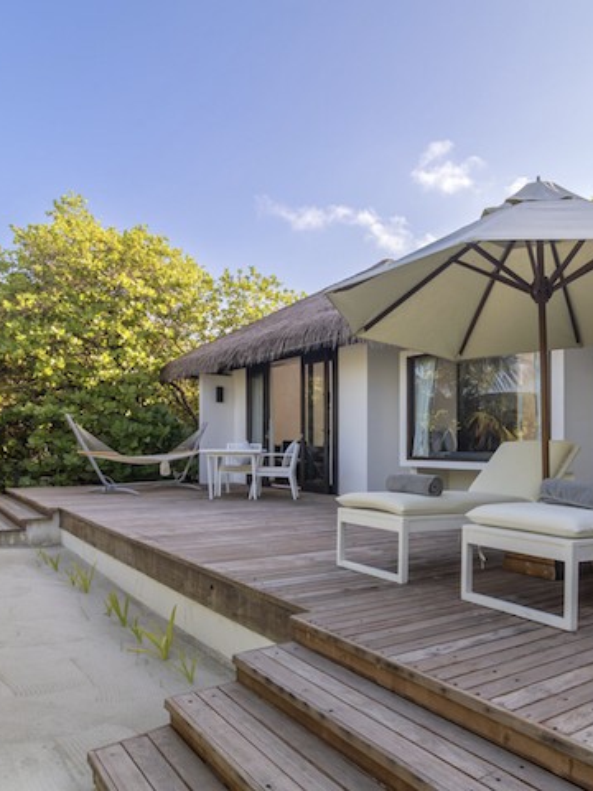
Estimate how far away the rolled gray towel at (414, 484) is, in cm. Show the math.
Edges: (385, 481), (443, 486)
True size: about 32.7 cm
Size in the image = sqrt((443 - 385)^2 + (486 - 481)^2) = 58 px
Focal length: about 610 px
Depth = focal length * true size / size in the image = 610 * 32.7 / 58 = 343.9 cm
